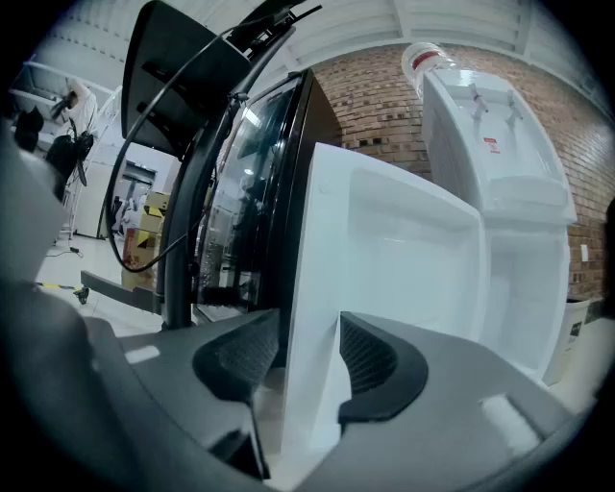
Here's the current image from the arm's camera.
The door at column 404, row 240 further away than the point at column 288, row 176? no
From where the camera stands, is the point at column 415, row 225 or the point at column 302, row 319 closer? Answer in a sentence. The closer one is the point at column 302, row 319.
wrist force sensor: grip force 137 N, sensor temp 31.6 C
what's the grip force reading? Grip force is 137 N.
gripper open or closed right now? It's partly open, with the edge of a white panel between the fingers.
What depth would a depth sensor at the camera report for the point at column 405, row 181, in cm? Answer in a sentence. It's 11.4 cm away.
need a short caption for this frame Wrist view of a gripper at the open door of a white water dispenser by a brick wall.
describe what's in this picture A gripper with black ridged fingers is at the edge of a white dispenser's open door, with a black glass-fronted cabinet beside it, a brick wall behind and cardboard boxes off to the left.
